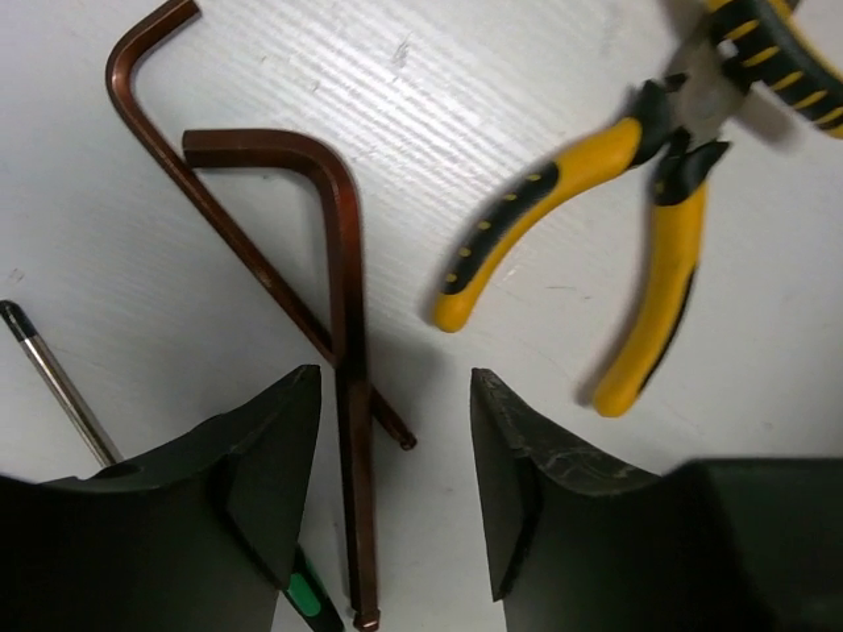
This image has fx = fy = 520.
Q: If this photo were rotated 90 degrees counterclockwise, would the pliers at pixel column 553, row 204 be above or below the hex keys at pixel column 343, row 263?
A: above
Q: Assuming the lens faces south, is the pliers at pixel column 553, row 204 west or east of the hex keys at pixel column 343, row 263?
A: west
